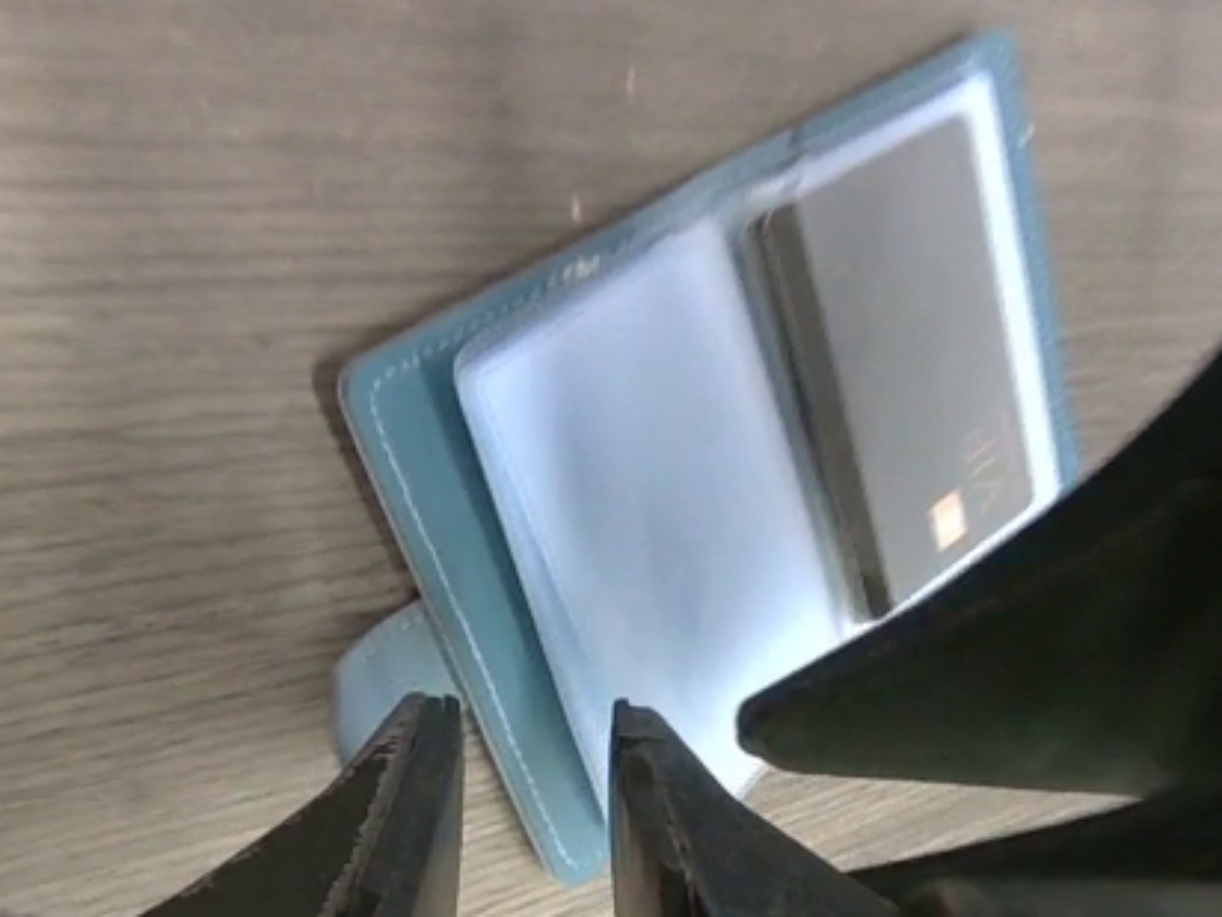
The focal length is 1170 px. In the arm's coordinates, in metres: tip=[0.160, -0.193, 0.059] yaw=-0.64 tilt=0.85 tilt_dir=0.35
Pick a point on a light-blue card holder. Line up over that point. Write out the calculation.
Light-blue card holder: at (467, 639)
Going straight down, the gripper lands at: (381, 660)
Offset right in the picture ≈ 0.013 m
Offset up in the picture ≈ 0.003 m
Picture right, in the arm's axes = (cos(yaw), sin(yaw)) = (cos(-0.64), sin(-0.64)) = (0.802, -0.597)
Picture up, in the arm's axes = (-sin(yaw), cos(yaw)) = (0.597, 0.802)
Move = offset right × picture right + offset up × picture up = 0.013 × (0.802, -0.597) + 0.003 × (0.597, 0.802) = (0.012, -0.005) m
Goal = tip + move = (0.160, -0.193) + (0.012, -0.005) = (0.172, -0.198) m
Length of the move = √(0.012² + (-0.005)²) = 0.013 m
Already lined up (within 0.02 m)? 0.013 < 0.02, so yes
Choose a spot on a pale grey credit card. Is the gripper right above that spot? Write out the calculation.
Pale grey credit card: at (882, 268)
Going straight down, the gripper lands at: (381, 660)
Offset right in the picture ≈ 0.098 m
Offset up in the picture ≈ 0.064 m
Picture right, in the arm's axes = (cos(yaw), sin(yaw)) = (cos(-0.64), sin(-0.64)) = (0.802, -0.597)
Picture up, in the arm's axes = (-sin(yaw), cos(yaw)) = (0.597, 0.802)
Move = offset right × picture right + offset up × picture up = 0.098 × (0.802, -0.597) + 0.064 × (0.597, 0.802) = (0.117, -0.007) m
Goal = tip + move = (0.160, -0.193) + (0.117, -0.007) = (0.277, -0.200) m
Length of the move = √(0.117² + (-0.007)²) = 0.117 m
Lined up (within 0.02 m)? 0.117 ≥ 0.02, so no
